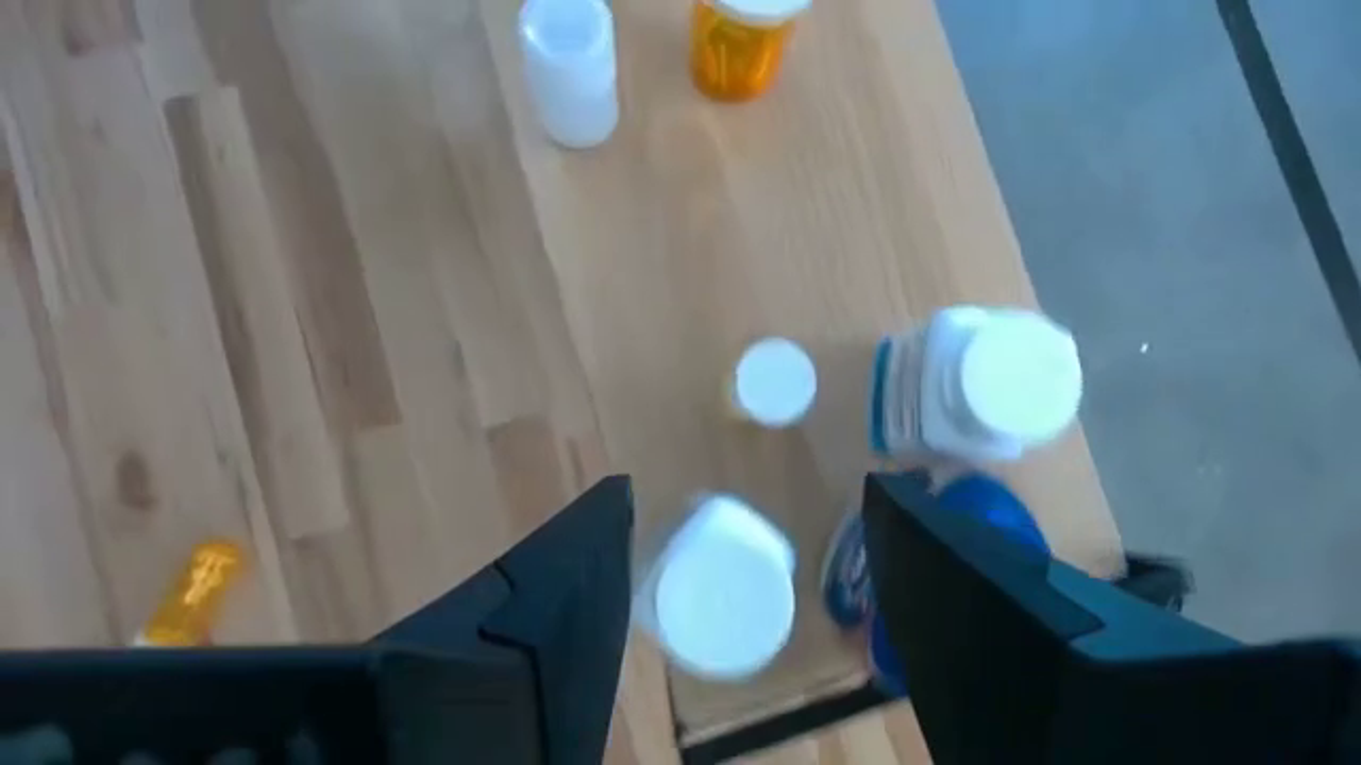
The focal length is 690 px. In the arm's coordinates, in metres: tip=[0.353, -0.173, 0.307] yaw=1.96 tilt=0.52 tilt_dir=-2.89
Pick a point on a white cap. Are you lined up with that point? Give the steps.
White cap: at (724, 585)
Going straight down, the gripper lands at: (684, 495)
Gap right in the picture ≈ 0.005 m
Gap up in the picture ≈ -0.024 m
Picture right, in the arm's axes = (cos(yaw), sin(yaw)) = (cos(1.96), sin(1.96)) = (-0.379, 0.925)
Picture up, in the arm's axes = (-sin(yaw), cos(yaw)) = (-0.925, -0.379)
Move = gap right · picture right + gap up · picture up = 0.005 · (-0.379, 0.925) + (-0.024) · (-0.925, -0.379) = (0.020, 0.014) m
Goal = tip + move = (0.353, -0.173) + (0.020, 0.014) = (0.373, -0.159) m
Length of the move = √(0.020² + 0.014²) = 0.024 m
Lined up (within 0.02 m)? 0.024 ≥ 0.02, so no
